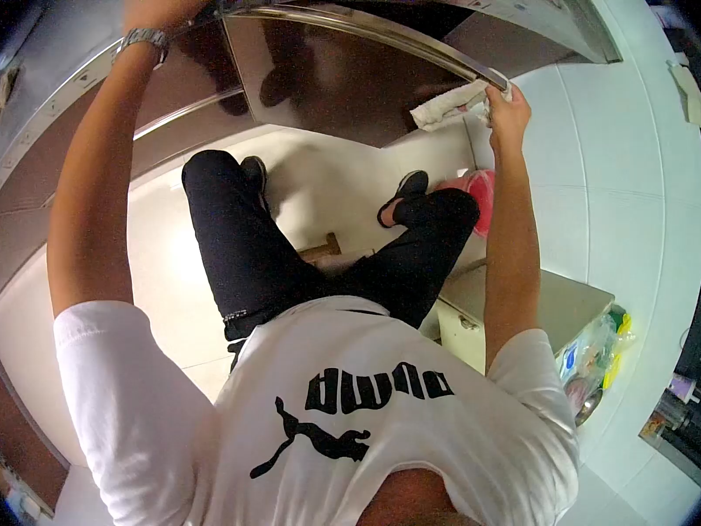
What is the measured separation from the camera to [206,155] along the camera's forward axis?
1.432ft

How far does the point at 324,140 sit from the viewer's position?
1.009m

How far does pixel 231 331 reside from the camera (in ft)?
1.515

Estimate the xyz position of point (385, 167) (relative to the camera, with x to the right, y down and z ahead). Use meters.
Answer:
(0.141, -0.390, 1.047)

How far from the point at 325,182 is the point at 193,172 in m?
0.637

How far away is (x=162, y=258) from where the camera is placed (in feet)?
3.452

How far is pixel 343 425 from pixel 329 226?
859 millimetres

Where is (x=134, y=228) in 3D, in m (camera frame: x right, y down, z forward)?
(-1.130, -0.192, 1.071)

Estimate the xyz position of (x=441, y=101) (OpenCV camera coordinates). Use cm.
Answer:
(16.3, -29.3, 40.3)

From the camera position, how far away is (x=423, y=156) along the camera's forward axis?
3.464 feet

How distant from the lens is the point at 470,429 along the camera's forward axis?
19.1 cm

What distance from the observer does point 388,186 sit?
1.054 meters

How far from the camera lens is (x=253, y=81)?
32.67 inches

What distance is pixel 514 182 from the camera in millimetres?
335
